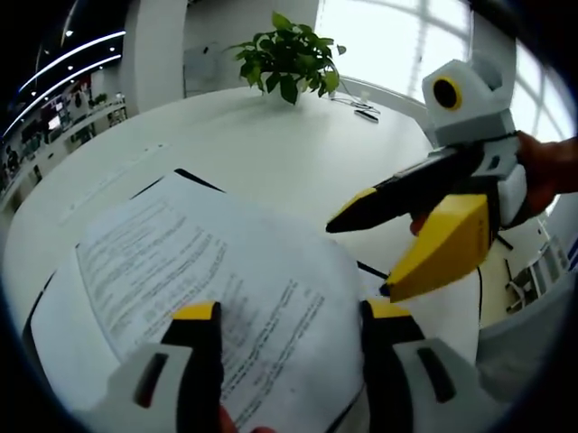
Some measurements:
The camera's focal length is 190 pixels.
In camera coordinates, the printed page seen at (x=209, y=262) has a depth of 14 cm.
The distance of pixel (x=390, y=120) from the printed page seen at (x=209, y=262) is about 100 cm.
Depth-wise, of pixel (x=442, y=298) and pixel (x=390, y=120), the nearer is pixel (x=442, y=298).
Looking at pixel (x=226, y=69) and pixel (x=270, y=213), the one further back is pixel (x=226, y=69).
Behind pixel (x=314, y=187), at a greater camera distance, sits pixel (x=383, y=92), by 131 cm.
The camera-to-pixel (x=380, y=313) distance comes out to 8 cm.
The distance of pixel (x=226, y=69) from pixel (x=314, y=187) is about 291 cm.
